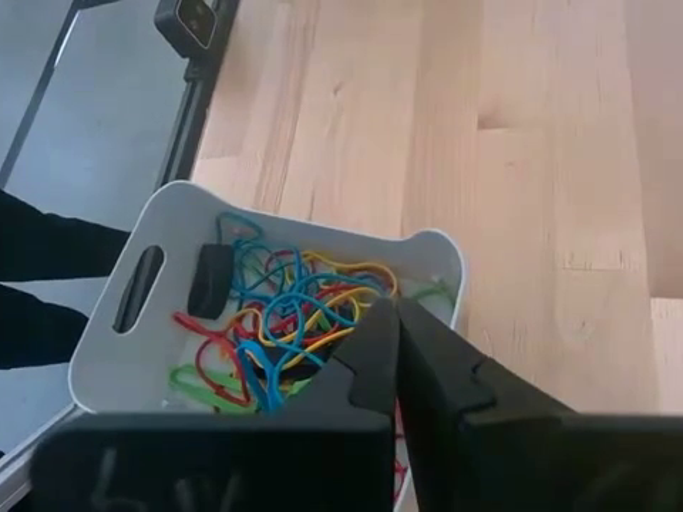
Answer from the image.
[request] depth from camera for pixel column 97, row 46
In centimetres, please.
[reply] About 188.9 cm.
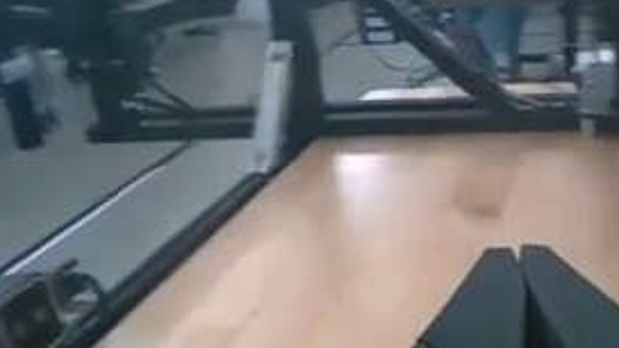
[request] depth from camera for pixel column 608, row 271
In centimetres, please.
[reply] About 45.7 cm.
